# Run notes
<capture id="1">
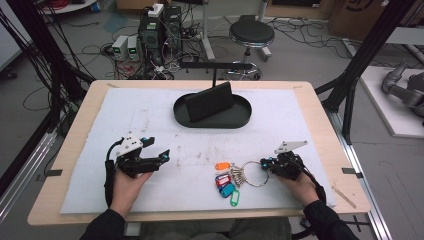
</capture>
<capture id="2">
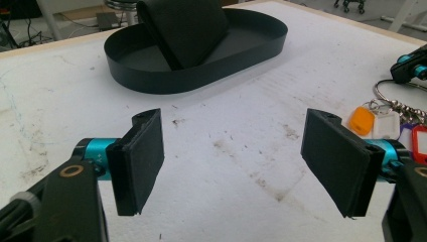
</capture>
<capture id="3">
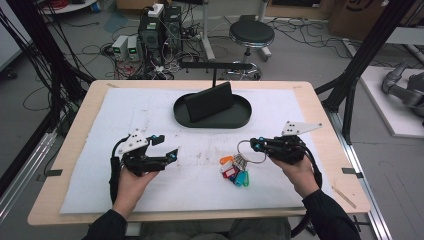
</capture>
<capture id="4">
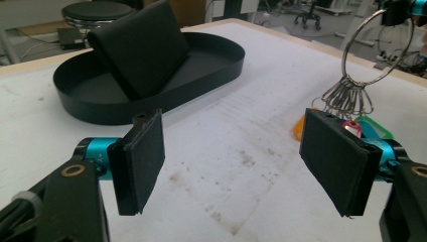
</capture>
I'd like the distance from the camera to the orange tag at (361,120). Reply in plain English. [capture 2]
The orange tag at (361,120) sits about 234 millimetres away.
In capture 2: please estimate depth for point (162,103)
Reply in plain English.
The camera is 244 millimetres from point (162,103).
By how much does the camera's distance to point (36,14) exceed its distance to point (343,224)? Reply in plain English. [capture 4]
Roughly 1239 millimetres.
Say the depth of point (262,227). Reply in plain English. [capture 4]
The depth is 173 millimetres.
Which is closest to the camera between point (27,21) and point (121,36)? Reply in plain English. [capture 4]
Point (121,36) is closest.
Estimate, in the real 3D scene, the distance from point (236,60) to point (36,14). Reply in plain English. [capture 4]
Estimated: 1681 millimetres.
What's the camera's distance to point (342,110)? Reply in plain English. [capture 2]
Point (342,110) sits about 253 millimetres away.
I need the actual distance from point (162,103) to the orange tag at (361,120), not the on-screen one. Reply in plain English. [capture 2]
Roughly 218 millimetres.
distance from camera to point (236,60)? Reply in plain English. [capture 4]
Point (236,60) sits about 399 millimetres away.
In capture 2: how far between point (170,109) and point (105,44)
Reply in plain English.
Roughly 128 millimetres in a straight line.
